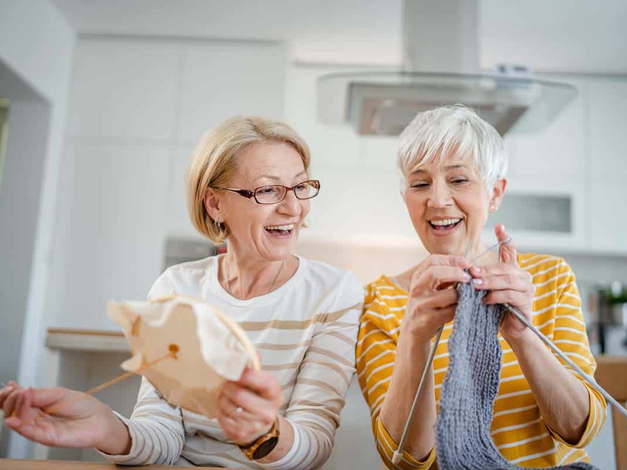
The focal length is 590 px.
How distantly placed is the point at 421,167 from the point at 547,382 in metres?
0.43

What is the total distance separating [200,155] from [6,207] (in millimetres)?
2466

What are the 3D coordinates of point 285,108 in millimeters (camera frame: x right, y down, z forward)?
(-159, -727, 3390)

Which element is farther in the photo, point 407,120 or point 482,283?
point 407,120

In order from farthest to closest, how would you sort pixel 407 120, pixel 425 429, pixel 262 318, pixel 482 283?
pixel 407 120, pixel 262 318, pixel 425 429, pixel 482 283

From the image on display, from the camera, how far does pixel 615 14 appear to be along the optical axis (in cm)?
297

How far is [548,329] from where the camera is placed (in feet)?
3.34

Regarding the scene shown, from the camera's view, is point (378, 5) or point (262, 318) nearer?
point (262, 318)

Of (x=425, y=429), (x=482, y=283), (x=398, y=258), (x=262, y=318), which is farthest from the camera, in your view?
(x=398, y=258)

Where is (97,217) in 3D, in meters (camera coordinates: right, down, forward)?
(-1.21, -0.10, 3.30)

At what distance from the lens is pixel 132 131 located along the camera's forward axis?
11.0 ft

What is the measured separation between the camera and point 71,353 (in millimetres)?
1639

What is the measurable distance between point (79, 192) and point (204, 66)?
1016 mm

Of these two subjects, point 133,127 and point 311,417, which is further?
point 133,127

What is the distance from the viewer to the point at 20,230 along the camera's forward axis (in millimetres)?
3095

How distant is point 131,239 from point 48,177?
1.78 feet

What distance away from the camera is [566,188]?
3.45 meters

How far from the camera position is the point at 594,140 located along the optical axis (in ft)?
11.5

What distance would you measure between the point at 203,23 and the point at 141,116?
2.06 ft

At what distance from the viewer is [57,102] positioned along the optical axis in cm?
326

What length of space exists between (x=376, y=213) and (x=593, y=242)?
1288 millimetres

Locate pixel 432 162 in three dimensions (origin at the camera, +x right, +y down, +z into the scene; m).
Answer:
(0.22, -0.13, 1.07)

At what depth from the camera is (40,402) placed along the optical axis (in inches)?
26.3
